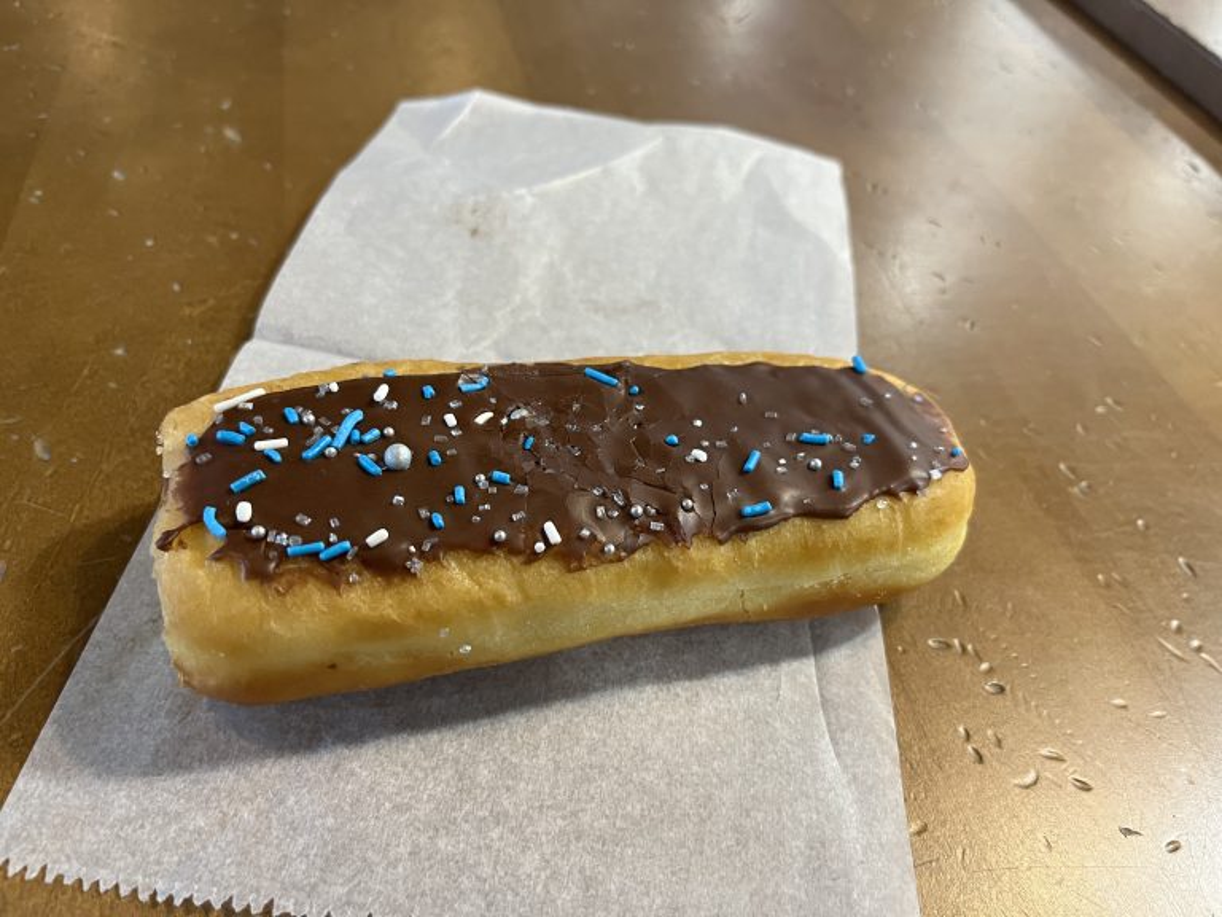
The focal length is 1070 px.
How wide is the golden brown dough where the fingers would close on it? Roughly is fine.
Best guess: 5 centimetres.
In the real world, how long is the golden brown dough? Roughly is fine.
Maybe 14 centimetres.
Need depth of the golden brown dough from the camera. Roughly is fine.
That's 19 centimetres.
